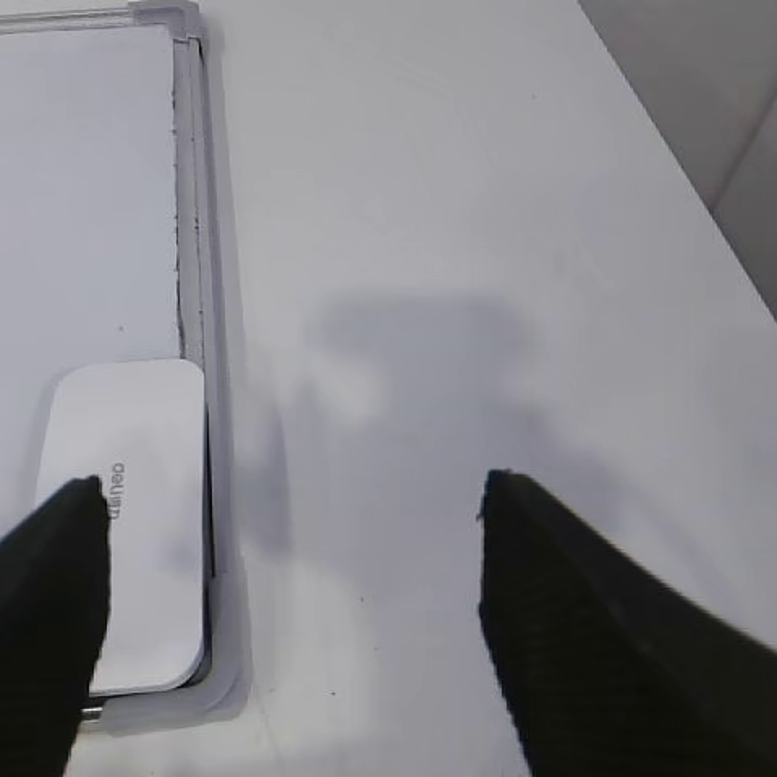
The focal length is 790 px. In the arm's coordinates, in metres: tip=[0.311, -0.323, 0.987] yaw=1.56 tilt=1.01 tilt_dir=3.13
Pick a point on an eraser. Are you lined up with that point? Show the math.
Eraser: pixel (133, 522)
Where the gripper would land if lowered straight down: (279, 732)
Gap right in the picture: about -0.053 m
Gap up in the picture: about 0.062 m
Picture right, in the arm's axes = (cos(yaw), sin(yaw)) = (cos(1.56), sin(1.56)) = (0.011, 1.000)
Picture up, in the arm's axes = (-sin(yaw), cos(yaw)) = (-1.000, 0.011)
Move = gap right * picture right + gap up * picture up = -0.053 * (0.011, 1.000) + 0.062 * (-1.000, 0.011) = (-0.063, -0.052) m
Goal = tip + move = (0.311, -0.323) + (-0.063, -0.052) = (0.248, -0.375) m
Length of the move = sqrt((-0.063)^2 + (-0.052)^2) = 0.082 m
Lined up (within 0.02 m)? 0.082 >= 0.02, so no
